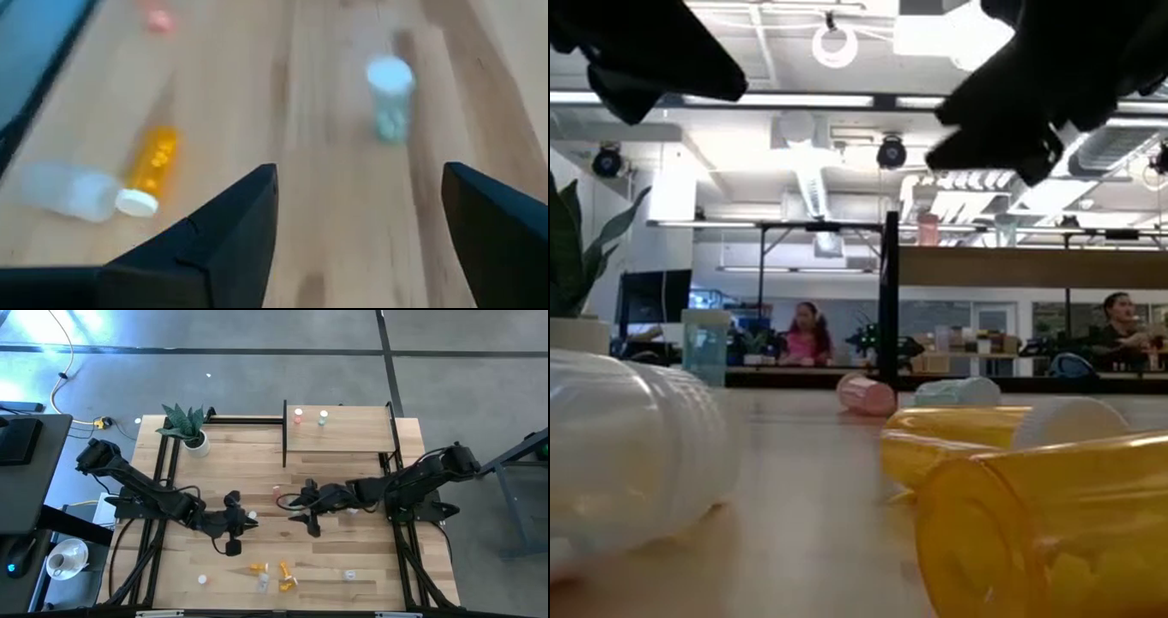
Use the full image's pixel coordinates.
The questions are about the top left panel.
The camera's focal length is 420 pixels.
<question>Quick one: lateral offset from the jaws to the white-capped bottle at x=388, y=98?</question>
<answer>26mm right.</answer>
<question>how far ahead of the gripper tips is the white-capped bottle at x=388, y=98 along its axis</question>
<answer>Roughly 148mm.</answer>
